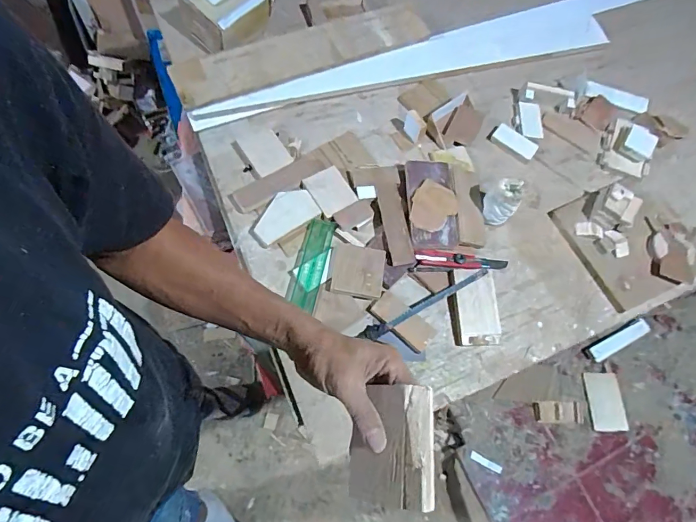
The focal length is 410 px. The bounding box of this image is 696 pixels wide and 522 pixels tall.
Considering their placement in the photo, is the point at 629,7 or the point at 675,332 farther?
the point at 675,332

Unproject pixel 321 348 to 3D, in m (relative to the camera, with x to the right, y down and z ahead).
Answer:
(-0.025, 0.080, 0.380)

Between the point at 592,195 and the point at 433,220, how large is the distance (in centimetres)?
38.8

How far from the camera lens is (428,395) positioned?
34.4 centimetres

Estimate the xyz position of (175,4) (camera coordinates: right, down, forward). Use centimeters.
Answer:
(-38.8, -57.8, 93.4)

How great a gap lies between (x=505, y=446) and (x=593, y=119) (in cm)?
93.7

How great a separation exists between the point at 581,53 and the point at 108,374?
4.058ft

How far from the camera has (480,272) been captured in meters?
0.805

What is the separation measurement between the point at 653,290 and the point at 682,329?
0.848 meters

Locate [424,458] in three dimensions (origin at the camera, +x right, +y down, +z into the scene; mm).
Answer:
(59, 155, 324)

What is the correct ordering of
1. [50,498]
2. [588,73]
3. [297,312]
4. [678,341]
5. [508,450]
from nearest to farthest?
[50,498] < [297,312] < [588,73] < [508,450] < [678,341]

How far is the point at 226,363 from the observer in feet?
4.592

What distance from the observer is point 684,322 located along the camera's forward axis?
1.445 m

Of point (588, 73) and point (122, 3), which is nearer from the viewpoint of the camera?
point (588, 73)

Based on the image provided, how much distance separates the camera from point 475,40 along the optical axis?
100.7 cm

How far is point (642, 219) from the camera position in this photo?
0.878 meters

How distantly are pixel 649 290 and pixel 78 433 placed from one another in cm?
95.2

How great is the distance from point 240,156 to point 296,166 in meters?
0.117

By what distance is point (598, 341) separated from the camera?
1.377m

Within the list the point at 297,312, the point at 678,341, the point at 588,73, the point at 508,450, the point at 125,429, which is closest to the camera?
the point at 125,429

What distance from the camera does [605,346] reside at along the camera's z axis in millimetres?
1378

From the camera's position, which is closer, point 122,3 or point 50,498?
point 50,498

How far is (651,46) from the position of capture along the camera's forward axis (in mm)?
1114
